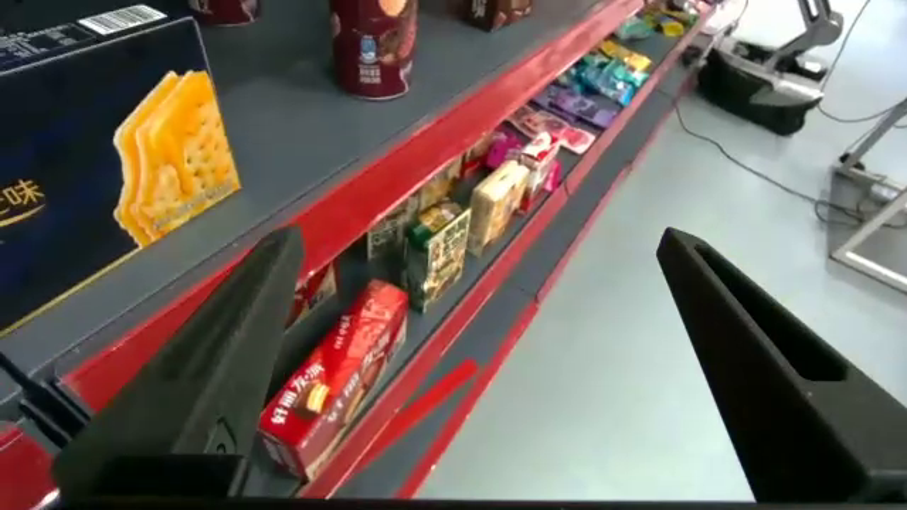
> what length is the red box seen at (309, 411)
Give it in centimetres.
23.7
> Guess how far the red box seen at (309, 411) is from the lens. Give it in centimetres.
49.0
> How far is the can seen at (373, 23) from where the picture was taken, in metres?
0.323
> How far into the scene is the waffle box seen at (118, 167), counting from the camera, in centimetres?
21.4
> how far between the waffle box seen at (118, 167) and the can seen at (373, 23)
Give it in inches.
7.6
